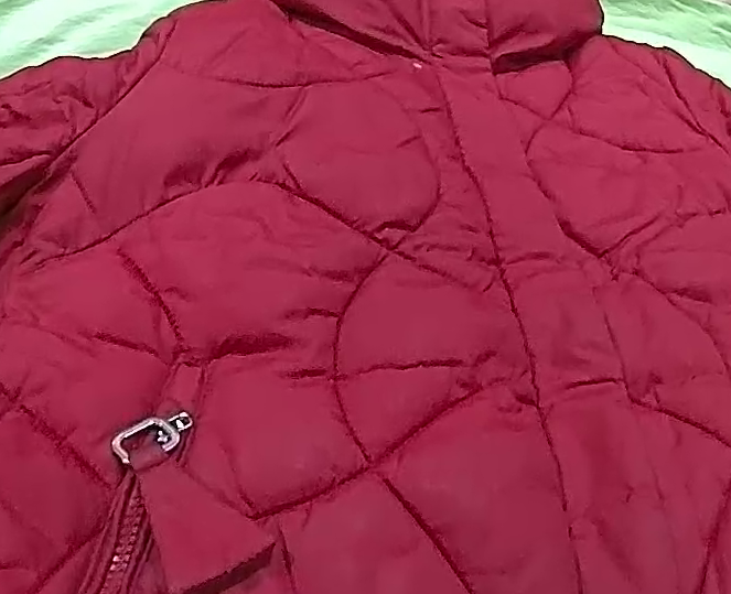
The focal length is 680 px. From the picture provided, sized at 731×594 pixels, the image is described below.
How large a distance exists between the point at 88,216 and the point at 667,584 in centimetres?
31.6

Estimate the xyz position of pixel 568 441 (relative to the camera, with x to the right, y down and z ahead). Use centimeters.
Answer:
(9.0, 6.0, 28.7)

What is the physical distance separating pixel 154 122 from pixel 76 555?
0.231 metres

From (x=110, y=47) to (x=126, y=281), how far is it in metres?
0.273

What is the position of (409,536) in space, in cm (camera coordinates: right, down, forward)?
(1.8, 8.8, 24.6)

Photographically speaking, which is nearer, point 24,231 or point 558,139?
point 24,231

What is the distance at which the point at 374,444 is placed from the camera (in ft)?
0.888

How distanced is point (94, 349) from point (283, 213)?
117 mm

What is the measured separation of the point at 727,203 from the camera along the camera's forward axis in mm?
416

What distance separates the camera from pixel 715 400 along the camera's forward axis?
0.310 metres

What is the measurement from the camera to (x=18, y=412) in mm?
248

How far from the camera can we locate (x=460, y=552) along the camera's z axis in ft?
0.806

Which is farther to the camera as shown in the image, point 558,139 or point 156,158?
point 558,139

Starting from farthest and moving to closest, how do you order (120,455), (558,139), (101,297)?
(558,139)
(101,297)
(120,455)

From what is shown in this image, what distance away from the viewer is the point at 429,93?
438 mm

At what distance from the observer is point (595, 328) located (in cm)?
33.3

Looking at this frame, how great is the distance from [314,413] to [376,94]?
0.743ft

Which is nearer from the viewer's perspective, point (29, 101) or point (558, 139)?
point (29, 101)

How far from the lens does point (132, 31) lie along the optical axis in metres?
0.492

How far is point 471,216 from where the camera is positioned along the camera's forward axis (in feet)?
1.214

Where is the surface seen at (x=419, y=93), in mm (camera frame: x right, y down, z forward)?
(38, -133, 434)

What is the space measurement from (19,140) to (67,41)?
199 mm

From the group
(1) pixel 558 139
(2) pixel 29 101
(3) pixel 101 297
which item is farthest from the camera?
(1) pixel 558 139
